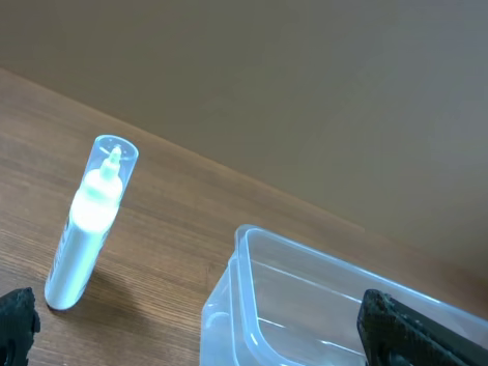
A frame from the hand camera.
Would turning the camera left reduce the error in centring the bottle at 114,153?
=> yes
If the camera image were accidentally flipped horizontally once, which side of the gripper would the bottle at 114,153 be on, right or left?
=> right
